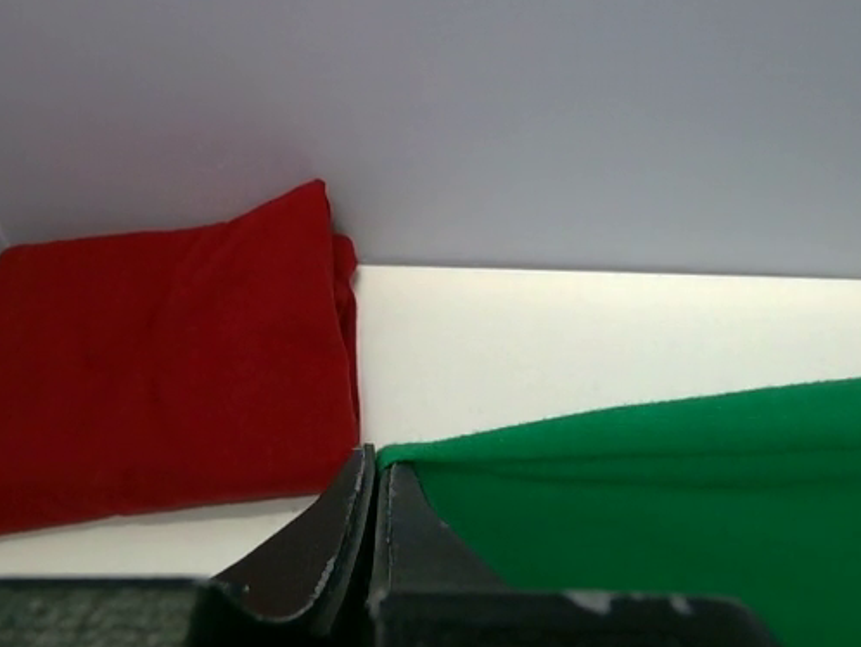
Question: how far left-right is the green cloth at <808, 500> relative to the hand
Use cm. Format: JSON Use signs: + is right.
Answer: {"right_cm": 8.8}

